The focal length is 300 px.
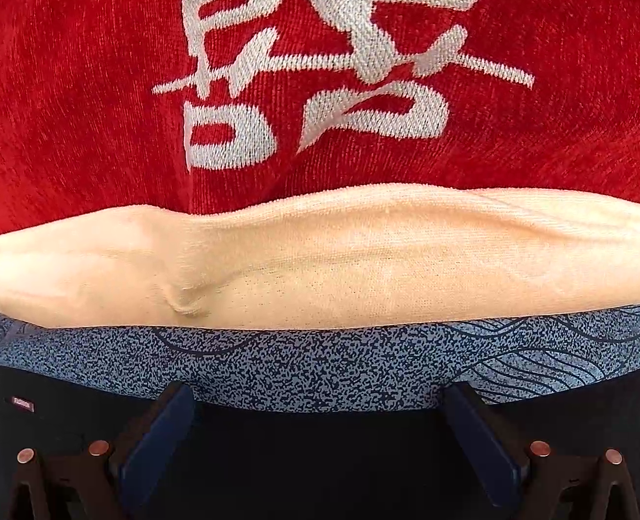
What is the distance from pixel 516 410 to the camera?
0.10m

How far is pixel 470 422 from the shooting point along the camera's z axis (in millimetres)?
82

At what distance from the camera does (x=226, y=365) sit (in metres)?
0.12

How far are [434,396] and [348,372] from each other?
40 millimetres

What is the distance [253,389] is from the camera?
119 mm

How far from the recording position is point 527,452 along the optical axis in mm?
55

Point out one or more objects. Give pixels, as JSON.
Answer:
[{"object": "black pants", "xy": [314, 476]}]

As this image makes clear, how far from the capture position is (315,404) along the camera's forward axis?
116 millimetres

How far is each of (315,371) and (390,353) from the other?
0.102ft

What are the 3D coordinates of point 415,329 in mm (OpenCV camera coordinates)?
(39, 27, 115)

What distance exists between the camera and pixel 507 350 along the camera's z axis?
0.11m

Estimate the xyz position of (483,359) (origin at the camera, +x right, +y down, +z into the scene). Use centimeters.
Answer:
(7.1, 4.1, 11.2)

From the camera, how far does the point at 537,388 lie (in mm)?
107
